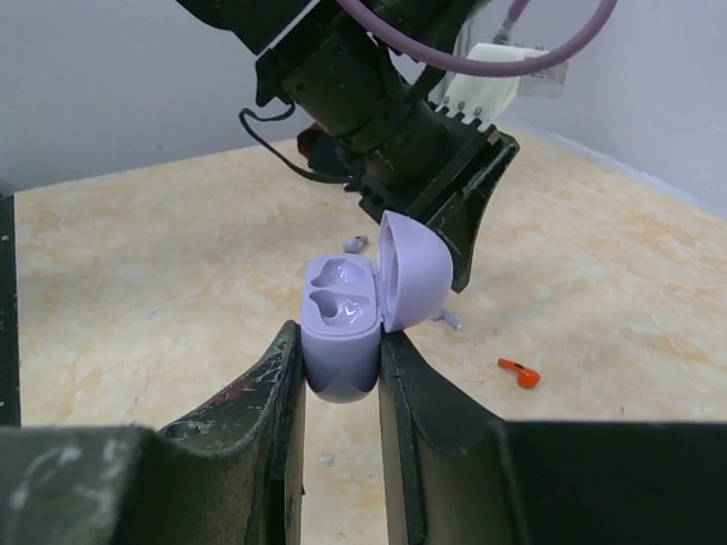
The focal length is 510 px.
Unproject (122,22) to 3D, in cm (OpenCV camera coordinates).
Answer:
(-30.4, -31.7, 62.7)

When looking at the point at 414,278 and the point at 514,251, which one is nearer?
the point at 414,278

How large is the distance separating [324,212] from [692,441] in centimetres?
54.7

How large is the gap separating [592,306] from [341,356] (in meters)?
0.380

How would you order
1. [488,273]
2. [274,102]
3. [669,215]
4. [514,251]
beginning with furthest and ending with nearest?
[274,102]
[669,215]
[514,251]
[488,273]

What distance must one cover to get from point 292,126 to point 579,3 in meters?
0.450

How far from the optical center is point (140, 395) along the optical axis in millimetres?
353

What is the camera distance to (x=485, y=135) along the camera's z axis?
1.011 feet

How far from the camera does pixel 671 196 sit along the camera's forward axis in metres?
0.617

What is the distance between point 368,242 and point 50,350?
295 millimetres

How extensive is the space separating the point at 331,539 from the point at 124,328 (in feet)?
0.802

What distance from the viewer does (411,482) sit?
7.9 centimetres

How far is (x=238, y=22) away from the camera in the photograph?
24.3 centimetres

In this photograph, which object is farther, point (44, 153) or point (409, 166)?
point (44, 153)

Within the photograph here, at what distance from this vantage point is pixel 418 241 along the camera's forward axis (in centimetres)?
12.7

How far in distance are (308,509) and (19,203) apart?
51.8 centimetres

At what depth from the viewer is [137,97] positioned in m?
0.679

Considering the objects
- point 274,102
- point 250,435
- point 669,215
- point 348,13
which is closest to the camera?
point 250,435

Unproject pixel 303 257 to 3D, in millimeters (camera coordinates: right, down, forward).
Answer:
(-59, -15, 495)

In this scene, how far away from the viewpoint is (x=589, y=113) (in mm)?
715

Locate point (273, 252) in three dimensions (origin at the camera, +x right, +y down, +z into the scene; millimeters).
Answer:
(-90, -20, 503)

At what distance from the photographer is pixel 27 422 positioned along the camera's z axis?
1.093 ft
